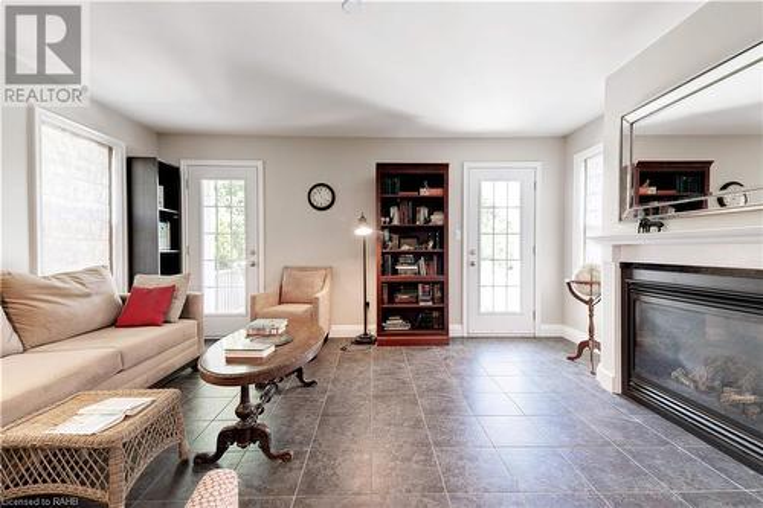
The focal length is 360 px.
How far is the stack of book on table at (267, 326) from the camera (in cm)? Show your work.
Edge pixels: (246, 327), (287, 327)
Physical span ≈ 26.5 cm
Span in pixels = 287 - 246 = 41 px
Depth = focal length · physical span / span in pixels = 360 · 26.5 / 41 = 232.7 cm
